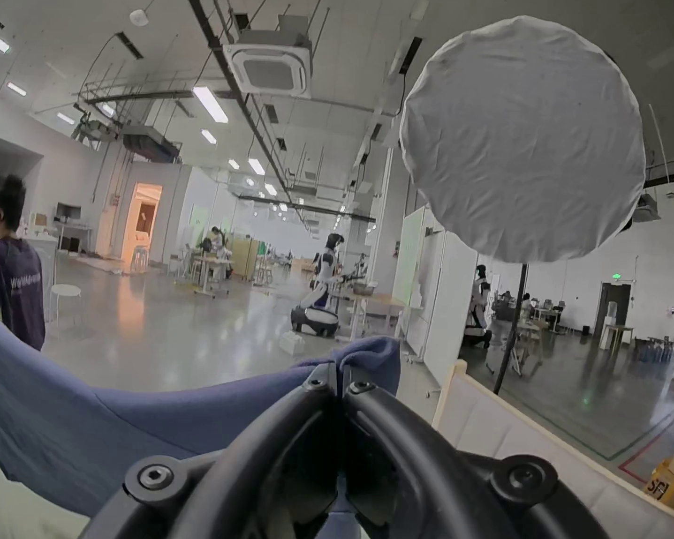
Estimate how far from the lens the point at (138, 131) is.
The distance from the camera to the point at (138, 131) is 463.2cm.

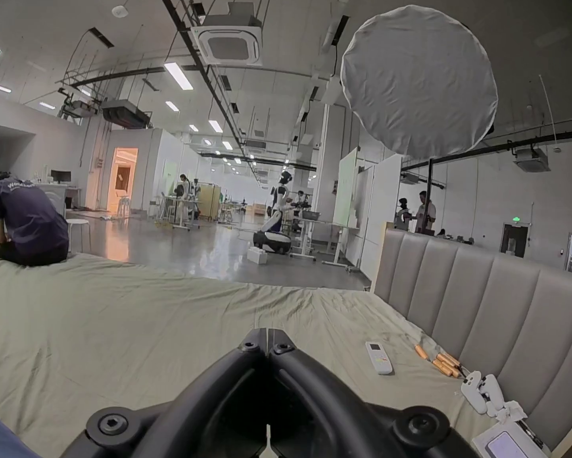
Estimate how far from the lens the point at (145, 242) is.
The distance from the camera to the point at (145, 242) is 346.0cm.

